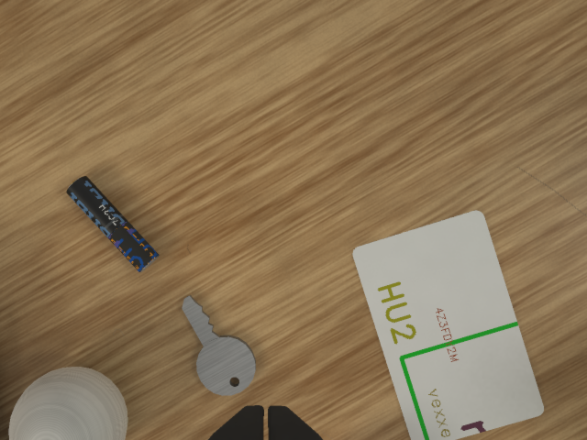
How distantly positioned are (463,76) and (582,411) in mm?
141

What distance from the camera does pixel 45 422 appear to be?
0.190 meters

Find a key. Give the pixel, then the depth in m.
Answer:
[219,354], 0.227 m

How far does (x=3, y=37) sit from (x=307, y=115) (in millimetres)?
130

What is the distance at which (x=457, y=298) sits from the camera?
0.230m

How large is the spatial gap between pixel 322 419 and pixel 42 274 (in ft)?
0.427

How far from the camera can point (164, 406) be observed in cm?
23.1

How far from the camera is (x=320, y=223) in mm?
229

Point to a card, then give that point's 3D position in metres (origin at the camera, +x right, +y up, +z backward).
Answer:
(448, 329), at (0.062, -0.044, -0.230)

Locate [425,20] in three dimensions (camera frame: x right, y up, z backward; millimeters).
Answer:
(52, 79, -227)

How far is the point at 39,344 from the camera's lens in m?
0.230

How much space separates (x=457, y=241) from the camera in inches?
9.01

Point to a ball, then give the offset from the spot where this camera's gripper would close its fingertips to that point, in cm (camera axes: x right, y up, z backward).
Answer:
(70, 408), offset (-7.1, -1.8, -5.1)

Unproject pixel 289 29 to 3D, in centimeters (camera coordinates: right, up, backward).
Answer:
(-0.2, 7.6, -22.6)

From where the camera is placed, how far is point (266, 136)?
8.97 inches

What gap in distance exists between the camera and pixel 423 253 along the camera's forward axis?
0.229 meters

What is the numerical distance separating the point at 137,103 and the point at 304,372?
13.0cm

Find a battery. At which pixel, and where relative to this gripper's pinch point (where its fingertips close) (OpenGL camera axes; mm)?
[112, 223], offset (-64, 47, -76)
